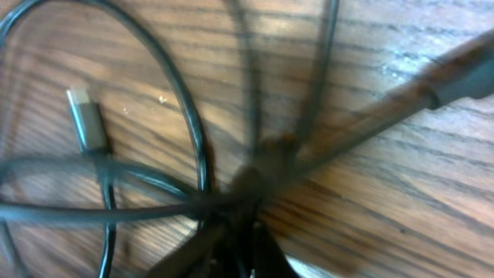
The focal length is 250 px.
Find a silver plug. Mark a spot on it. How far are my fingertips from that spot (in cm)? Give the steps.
Where the fingertips would meet: pixel (244, 229), depth ~ 9.5 cm
Silver plug: pixel (85, 120), depth ~ 11.3 cm
Ahead = object depth - fingertip depth = 11.3 - 9.5 = 1.8 cm
Right of the fingertips ~ -7.2 cm
Down from the fingertips ~ -4.3 cm
Total distance = sqrt(ahead**2 + right**2 + down**2) = sqrt(1.8**2 + (-7.2)**2 + (-4.3)**2) = 8.6 cm
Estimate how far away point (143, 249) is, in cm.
11.8
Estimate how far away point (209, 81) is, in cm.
9.6
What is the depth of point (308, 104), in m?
0.086
